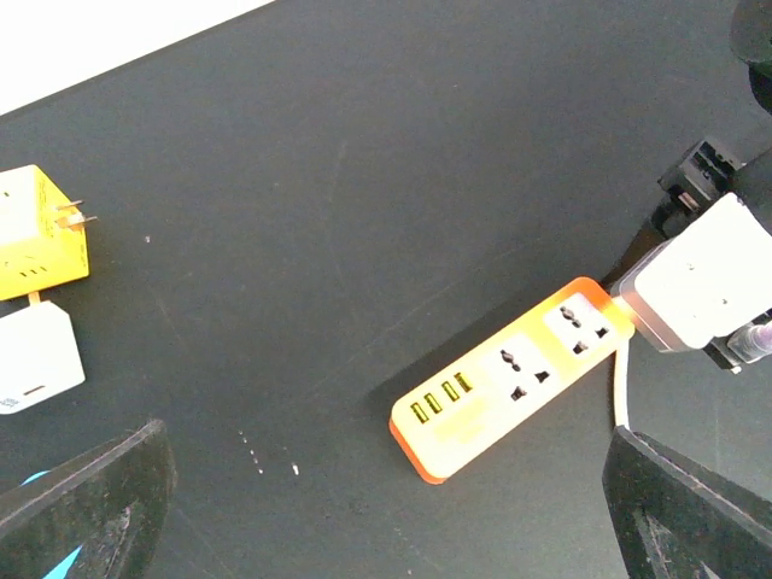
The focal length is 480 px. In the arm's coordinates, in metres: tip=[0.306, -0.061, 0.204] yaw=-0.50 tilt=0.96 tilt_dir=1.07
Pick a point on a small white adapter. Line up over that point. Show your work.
Small white adapter: at (36, 356)
Where the gripper would land: (389, 521)
Error right in the image ≈ -0.213 m
Error up in the image ≈ 0.084 m
Image right, in the arm's axes = (cos(yaw), sin(yaw)) = (cos(-0.50), sin(-0.50)) = (0.878, -0.479)
Image up, in the arm's axes = (-sin(yaw), cos(yaw)) = (0.479, 0.878)
Move = error right · image right + error up · image up = -0.213 · (0.878, -0.479) + 0.084 · (0.479, 0.878) = (-0.147, 0.176) m
Target = tip + move = (0.306, -0.061) + (-0.147, 0.176) = (0.159, 0.115) m
Length of the move = √((-0.147)² + 0.176²) = 0.229 m
Already lined up (within 0.02 m)? 0.229 ≥ 0.02, so no
